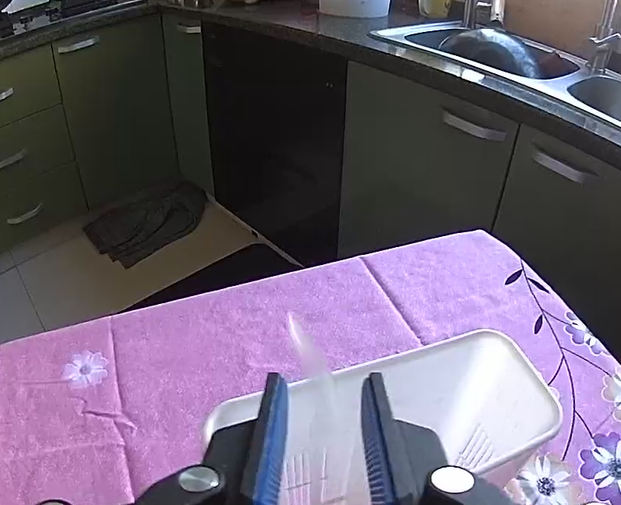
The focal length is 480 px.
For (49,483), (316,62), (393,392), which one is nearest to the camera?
(393,392)

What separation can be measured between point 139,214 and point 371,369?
174.9 centimetres

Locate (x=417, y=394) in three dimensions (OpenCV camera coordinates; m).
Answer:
(0.048, 0.064, 0.205)

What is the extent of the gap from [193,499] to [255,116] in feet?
4.347

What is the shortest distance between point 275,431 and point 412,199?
3.086 ft

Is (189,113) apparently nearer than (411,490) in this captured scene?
No

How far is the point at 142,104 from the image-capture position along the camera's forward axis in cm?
162.3

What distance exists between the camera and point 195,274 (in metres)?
1.561

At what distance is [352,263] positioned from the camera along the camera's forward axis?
1.641ft

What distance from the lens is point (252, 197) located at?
5.029ft

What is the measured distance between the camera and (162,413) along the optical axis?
1.161 ft

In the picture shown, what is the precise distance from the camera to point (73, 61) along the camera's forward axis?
4.429 ft

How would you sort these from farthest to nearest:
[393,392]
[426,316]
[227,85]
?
1. [227,85]
2. [426,316]
3. [393,392]

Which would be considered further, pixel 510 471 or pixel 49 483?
pixel 49 483

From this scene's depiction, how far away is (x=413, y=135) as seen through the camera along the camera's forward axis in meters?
0.917

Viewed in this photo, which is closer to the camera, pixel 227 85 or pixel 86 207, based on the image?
pixel 227 85

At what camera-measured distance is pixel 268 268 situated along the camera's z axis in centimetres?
156.4

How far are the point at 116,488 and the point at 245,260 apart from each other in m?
1.315

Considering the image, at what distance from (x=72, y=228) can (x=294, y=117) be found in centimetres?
105.9

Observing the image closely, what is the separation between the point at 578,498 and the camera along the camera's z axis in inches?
11.39

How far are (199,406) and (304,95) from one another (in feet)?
2.991

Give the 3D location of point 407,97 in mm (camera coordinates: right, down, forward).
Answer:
(187, -302, 882)

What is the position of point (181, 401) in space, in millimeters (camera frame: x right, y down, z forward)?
(-104, 120, 365)
